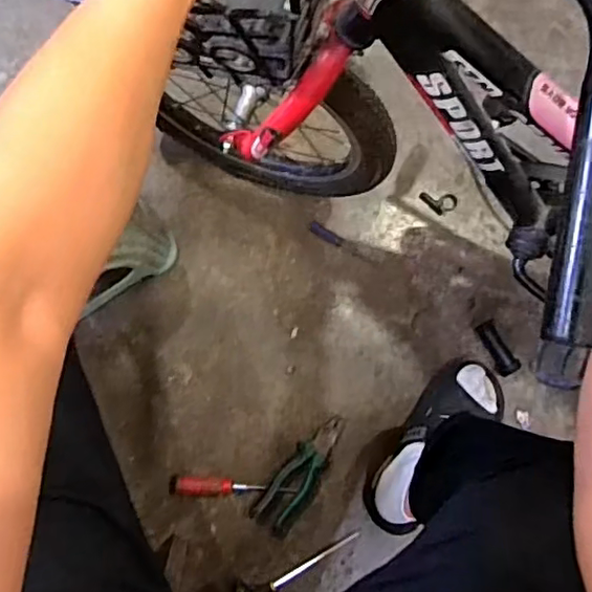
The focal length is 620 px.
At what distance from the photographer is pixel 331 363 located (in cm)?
95.2

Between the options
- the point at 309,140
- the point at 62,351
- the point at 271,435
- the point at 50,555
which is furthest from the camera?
the point at 271,435

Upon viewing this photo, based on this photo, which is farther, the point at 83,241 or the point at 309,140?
the point at 309,140

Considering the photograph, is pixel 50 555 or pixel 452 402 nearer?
pixel 50 555

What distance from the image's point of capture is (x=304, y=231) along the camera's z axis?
3.166ft

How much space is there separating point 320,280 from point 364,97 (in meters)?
0.37

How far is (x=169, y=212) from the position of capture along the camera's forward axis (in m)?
0.96

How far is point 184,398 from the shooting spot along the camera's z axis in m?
0.94

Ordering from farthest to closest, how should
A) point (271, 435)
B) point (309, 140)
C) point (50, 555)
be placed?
point (271, 435)
point (309, 140)
point (50, 555)

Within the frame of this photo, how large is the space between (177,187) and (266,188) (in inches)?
5.48

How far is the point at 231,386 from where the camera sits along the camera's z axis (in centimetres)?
94.0

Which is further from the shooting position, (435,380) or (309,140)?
(435,380)

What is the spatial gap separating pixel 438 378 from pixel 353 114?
17.73 inches

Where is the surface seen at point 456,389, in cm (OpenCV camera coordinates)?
(23.1, 13.6, 91.9)

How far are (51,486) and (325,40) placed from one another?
48.6 centimetres

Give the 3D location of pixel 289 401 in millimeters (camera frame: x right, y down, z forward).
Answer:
(-11, 160, 942)

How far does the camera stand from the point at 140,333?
93.5 cm

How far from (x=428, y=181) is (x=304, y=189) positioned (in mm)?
204

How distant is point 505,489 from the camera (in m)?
0.50

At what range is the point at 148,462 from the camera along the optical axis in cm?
91.4

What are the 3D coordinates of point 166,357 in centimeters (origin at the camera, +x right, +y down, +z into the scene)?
(-19.8, 9.4, 93.6)

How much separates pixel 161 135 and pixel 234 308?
285 mm

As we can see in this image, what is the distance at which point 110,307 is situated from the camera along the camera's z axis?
0.94 metres
